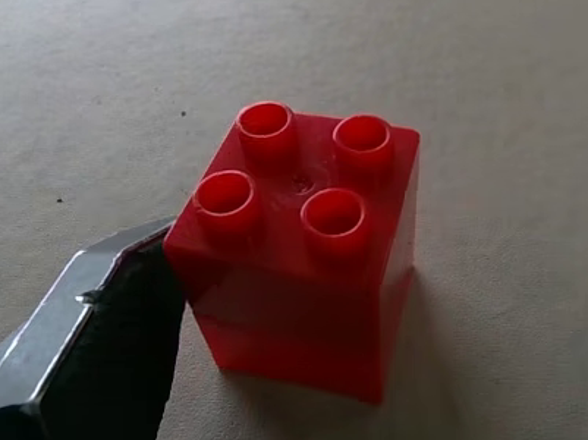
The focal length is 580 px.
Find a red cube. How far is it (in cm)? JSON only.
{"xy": [288, 247], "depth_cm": 8.0}
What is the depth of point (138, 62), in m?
0.175
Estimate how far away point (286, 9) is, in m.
0.192
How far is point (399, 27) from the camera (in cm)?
18.2
